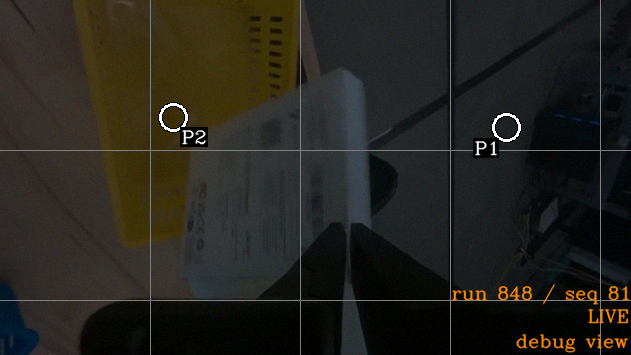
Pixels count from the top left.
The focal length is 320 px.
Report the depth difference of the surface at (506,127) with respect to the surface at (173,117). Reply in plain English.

Something like 214.9 cm.

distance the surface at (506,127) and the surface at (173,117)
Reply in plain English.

I'd say 265.4 cm.

